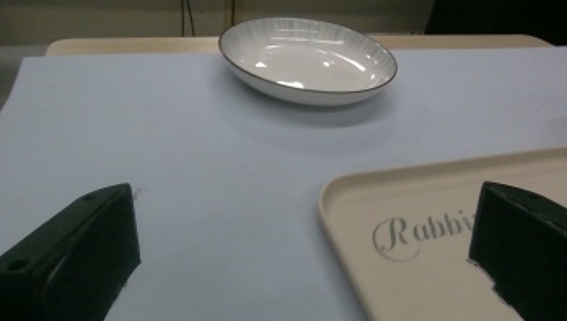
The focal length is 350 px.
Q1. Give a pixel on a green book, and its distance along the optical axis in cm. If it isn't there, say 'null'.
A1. null

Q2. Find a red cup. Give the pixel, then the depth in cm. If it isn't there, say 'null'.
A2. null

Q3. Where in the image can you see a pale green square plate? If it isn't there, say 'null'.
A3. null

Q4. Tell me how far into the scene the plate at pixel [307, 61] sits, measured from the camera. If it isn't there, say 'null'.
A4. approx. 40.7 cm

